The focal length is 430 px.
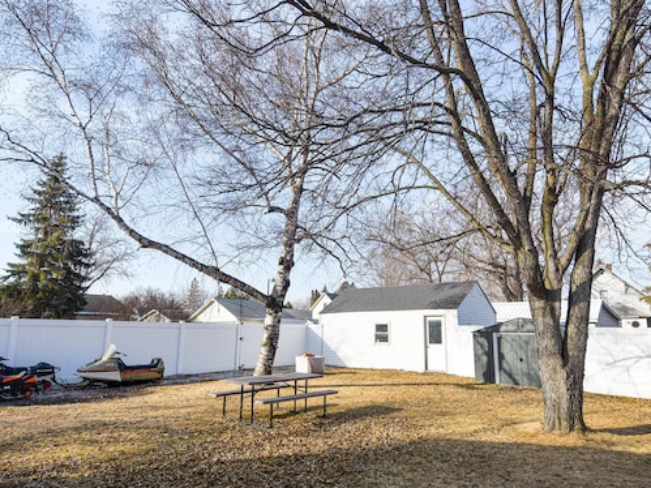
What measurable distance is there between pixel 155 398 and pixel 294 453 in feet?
18.0

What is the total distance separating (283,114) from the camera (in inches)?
206

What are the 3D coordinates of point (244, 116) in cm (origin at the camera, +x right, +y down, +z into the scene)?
(-93, -147, 505)

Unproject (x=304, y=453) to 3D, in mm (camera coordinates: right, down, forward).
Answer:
(-254, 2617, 5291)

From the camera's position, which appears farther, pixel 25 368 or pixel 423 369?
pixel 423 369

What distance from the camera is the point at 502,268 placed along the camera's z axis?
1978 centimetres

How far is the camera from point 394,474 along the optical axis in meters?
4.49

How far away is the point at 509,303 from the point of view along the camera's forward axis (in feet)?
65.3

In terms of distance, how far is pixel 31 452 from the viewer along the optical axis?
5.24 m

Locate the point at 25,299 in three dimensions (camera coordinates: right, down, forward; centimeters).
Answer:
(-1547, 289, 2280)

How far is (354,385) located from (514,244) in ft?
23.4

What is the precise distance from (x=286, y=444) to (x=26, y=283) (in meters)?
23.6

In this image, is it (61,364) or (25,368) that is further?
(61,364)

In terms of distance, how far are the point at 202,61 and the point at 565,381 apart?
22.9 ft

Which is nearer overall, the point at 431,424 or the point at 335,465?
the point at 335,465

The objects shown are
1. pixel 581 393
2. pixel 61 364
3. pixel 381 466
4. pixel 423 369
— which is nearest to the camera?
pixel 381 466

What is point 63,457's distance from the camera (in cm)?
502

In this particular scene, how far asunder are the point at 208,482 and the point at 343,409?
13.8 feet

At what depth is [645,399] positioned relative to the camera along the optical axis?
29.5 feet

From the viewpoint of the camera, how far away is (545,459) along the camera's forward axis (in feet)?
15.6

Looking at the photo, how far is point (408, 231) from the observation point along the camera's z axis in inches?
338

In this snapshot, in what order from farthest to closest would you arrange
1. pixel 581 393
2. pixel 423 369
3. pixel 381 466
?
pixel 423 369, pixel 581 393, pixel 381 466

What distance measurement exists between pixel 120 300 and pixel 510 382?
134 ft
